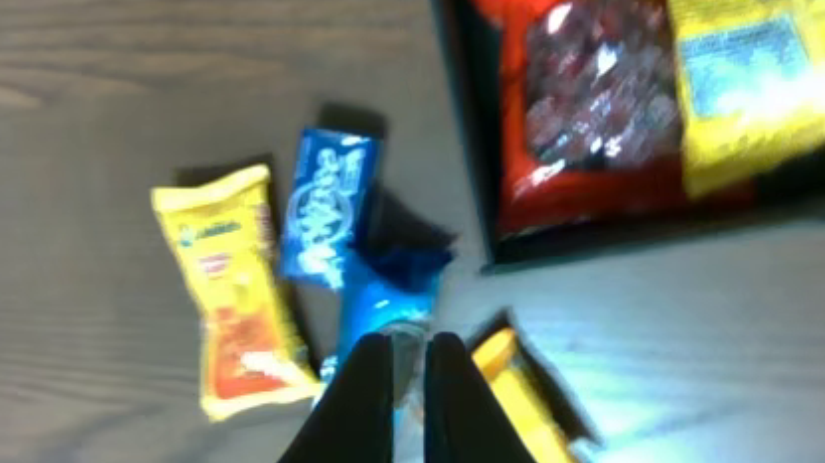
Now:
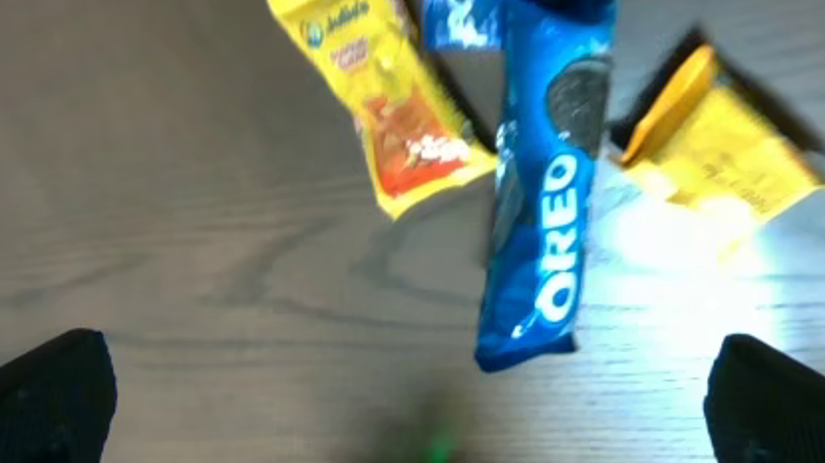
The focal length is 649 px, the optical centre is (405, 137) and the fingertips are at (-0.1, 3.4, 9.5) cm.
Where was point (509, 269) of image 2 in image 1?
out of view
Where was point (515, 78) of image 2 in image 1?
[343, 323]
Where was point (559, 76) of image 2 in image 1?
[377, 332]
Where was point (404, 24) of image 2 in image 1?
[267, 249]
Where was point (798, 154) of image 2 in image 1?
[566, 442]
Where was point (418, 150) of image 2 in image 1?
[251, 362]
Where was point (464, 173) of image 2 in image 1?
[287, 393]
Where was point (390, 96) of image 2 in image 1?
[239, 308]
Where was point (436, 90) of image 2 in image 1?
[281, 312]
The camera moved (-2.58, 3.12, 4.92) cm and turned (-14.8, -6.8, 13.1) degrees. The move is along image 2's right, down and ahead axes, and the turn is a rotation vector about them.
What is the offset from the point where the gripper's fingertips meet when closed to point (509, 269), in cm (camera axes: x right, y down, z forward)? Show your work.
Match in image 1: out of view, so can't triangulate
Depth by eye ≈ 28.7 cm
Right of the camera = (x - centre x) * depth / focal length = (509 - 405) * 28.7 / 649 = 4.6 cm
Down from the camera = (y - centre y) * depth / focal length = (269 - 137) * 28.7 / 649 = 5.8 cm
Offset = (right, down, depth) - fingertips = (4.6, 5.8, 28.7) - (-0.1, 3.4, 9.5) = (4.7, 2.4, 19.2) cm
Between the fingers? no
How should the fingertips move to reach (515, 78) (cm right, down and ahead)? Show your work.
Match in image 1: (343, 323)
Lens distortion: small
With the camera's turn undone = (343, 323) rotated by (14.8, 6.8, -13.1) degrees = (444, 152)
Parallax in y = 152 - 78 = 74 px
Pixels from centre = 152 - 137 = 15 px
Depth = (focal length * move down - pixels from centre * move ahead) / parallax = (649 * 3.12 - 15 * 4.92) / 74 = (2024.88 - 73.8) / 74 = 1951.08 / 74 = 26.4 cm
Right of the camera = (x - centre x) * depth / focal length = (515 - 405) * 26.4 / 649 = 4.5 cm
Down from the camera = (y - centre y) * depth / focal length = (78 - 137) * 26.4 / 649 = -2.4 cm
Offset = (right, down, depth) - fingertips = (4.5, -2.4, 26.4) - (-0.1, 3.4, 9.5) = (4.6, -5.8, 16.9) cm
Between the fingers? no
